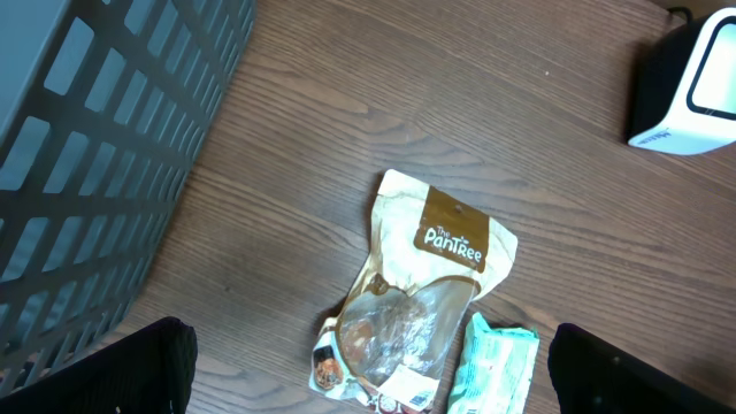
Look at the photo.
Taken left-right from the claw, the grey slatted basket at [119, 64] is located 111 mm to the left.
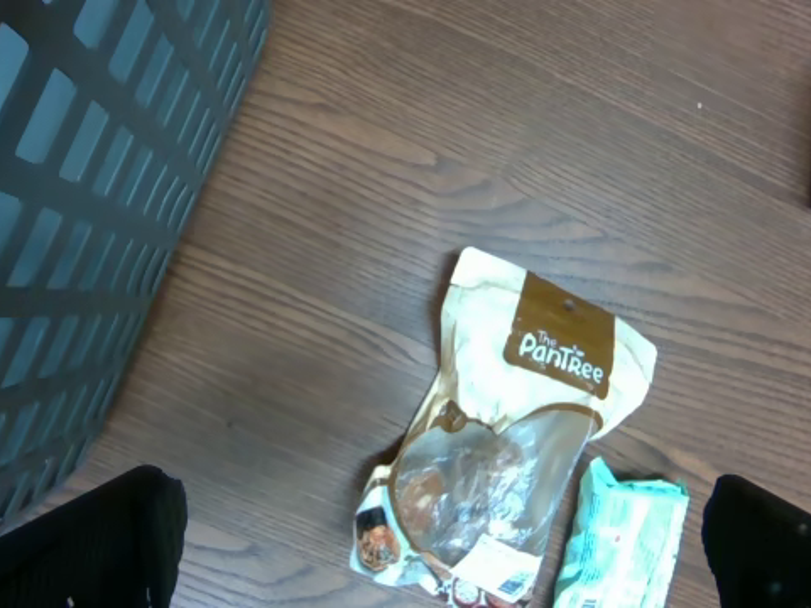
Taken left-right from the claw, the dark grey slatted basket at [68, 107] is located 113 mm to the left.
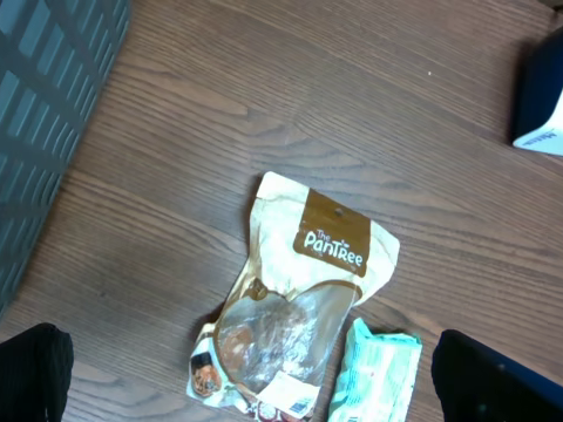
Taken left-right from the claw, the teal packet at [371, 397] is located 115 mm to the right.
